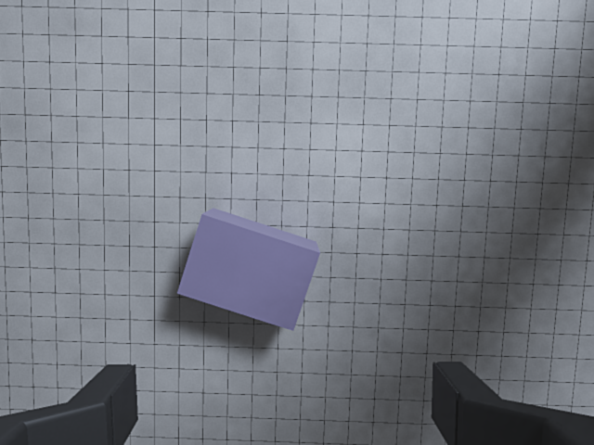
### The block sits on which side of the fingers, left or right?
Left.

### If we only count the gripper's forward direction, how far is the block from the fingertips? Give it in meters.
Approx. 0.12 meters.

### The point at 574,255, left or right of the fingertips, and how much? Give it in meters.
Right by 0.19 meters.

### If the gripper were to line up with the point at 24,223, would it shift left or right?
Left.

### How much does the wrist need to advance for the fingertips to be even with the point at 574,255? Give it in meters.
Approx. 0.15 meters.

